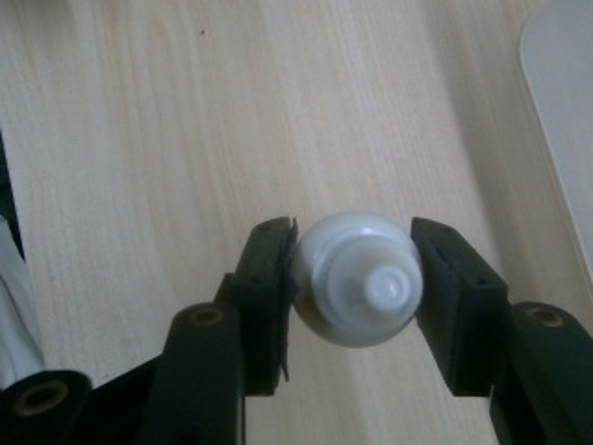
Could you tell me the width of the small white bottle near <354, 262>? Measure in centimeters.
2.6 cm
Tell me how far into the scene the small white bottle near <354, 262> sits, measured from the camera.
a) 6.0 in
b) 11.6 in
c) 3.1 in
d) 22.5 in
c)
